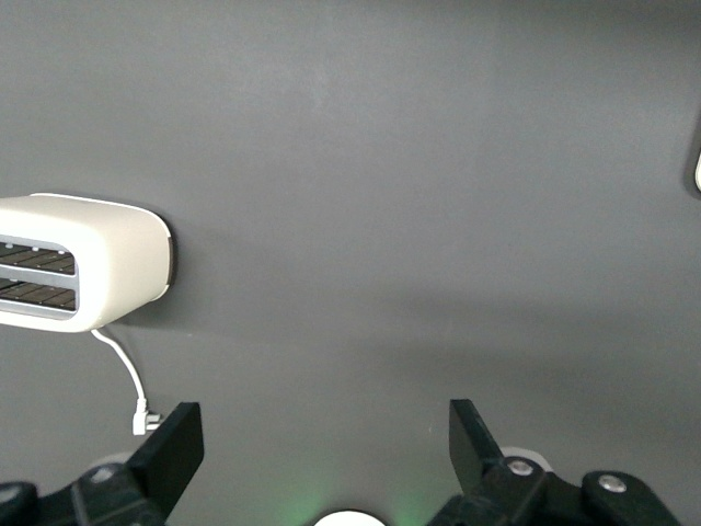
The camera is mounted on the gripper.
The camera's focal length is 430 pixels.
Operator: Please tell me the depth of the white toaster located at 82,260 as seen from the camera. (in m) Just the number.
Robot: 0.446
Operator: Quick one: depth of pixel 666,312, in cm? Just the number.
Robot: 56.9
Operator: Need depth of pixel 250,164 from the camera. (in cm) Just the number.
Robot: 57.1
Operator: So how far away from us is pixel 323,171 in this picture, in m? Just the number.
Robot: 0.565
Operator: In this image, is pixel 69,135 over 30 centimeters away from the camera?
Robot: Yes
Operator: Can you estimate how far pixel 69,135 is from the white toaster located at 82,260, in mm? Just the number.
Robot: 246
